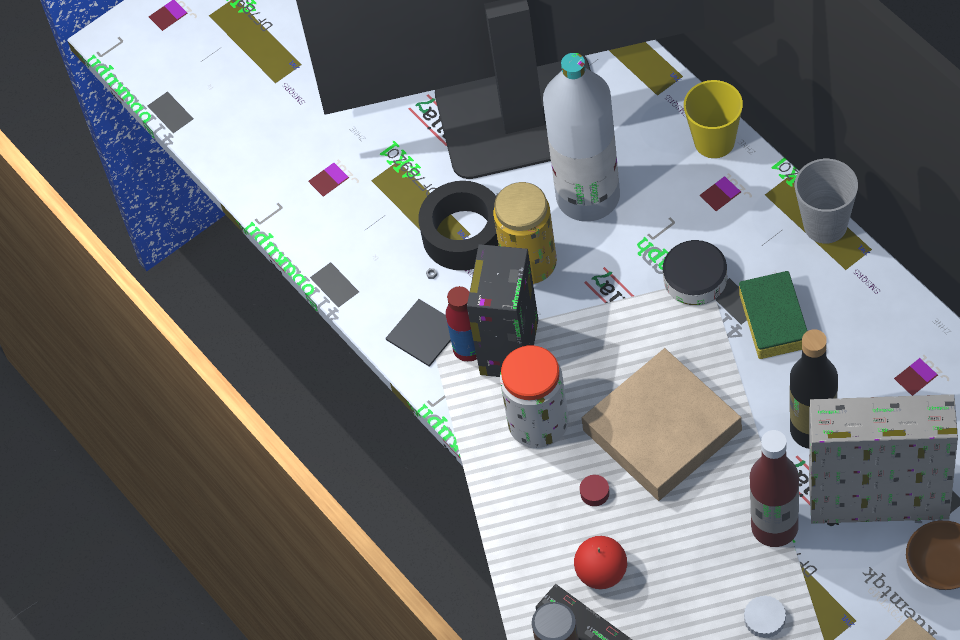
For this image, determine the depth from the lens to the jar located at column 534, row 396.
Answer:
11.9 feet
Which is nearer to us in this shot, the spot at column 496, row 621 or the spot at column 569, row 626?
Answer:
The spot at column 569, row 626
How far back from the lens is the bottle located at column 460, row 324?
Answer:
12.2 feet
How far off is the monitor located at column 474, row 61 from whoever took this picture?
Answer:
12.7 feet
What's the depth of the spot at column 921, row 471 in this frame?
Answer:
11.6 feet
